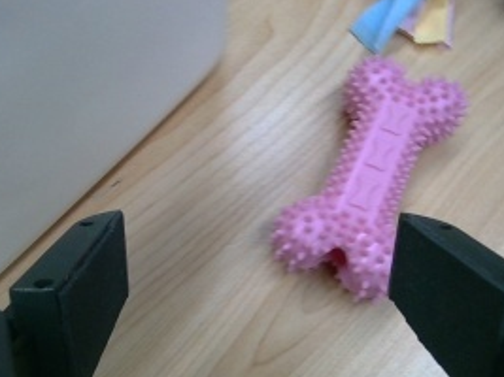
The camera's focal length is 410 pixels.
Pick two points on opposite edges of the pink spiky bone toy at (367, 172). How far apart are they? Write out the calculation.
Real span ≈ 9.5 cm
Edge pixels: (328, 264), (408, 79)
Span in the image = √((408 - 328)² + (264 - 79)²) = 202 px
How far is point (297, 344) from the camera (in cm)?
17.4
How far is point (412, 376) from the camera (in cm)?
16.8
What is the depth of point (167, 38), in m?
0.170
